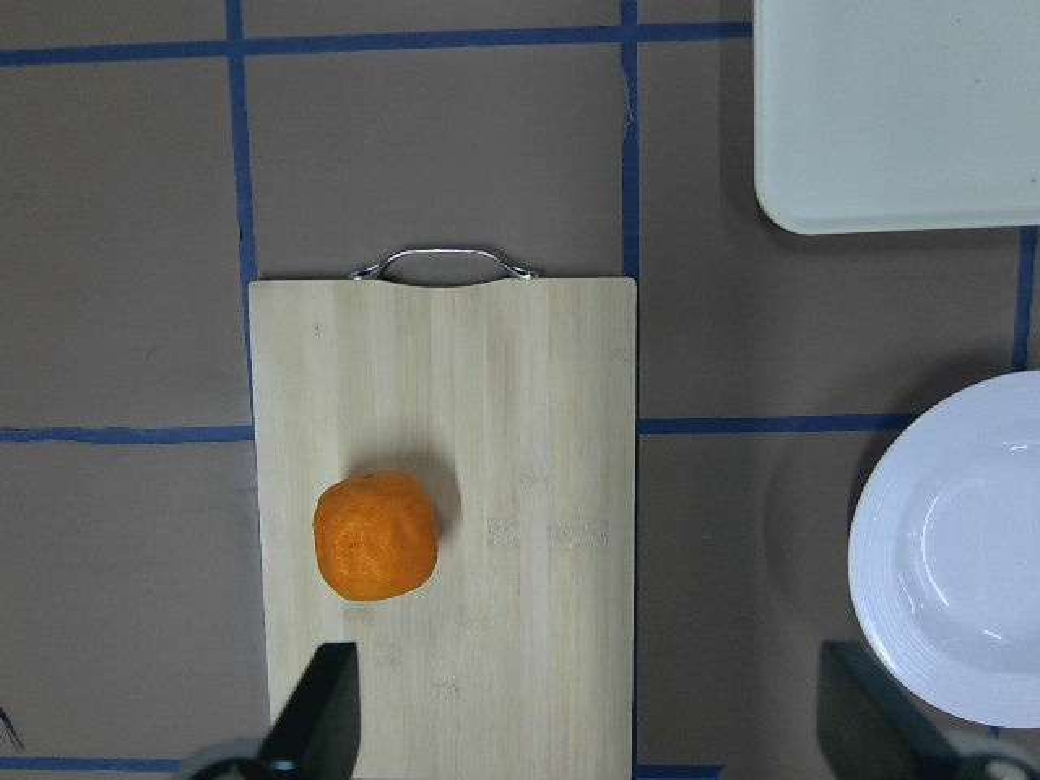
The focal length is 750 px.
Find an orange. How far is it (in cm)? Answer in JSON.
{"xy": [374, 519], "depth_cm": 41.8}
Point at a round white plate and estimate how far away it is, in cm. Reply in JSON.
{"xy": [944, 545], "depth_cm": 47.1}
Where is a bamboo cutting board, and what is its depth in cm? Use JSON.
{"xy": [493, 390], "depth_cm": 47.4}
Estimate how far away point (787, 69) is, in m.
0.448
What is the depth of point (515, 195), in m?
0.470
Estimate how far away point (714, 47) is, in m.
0.453
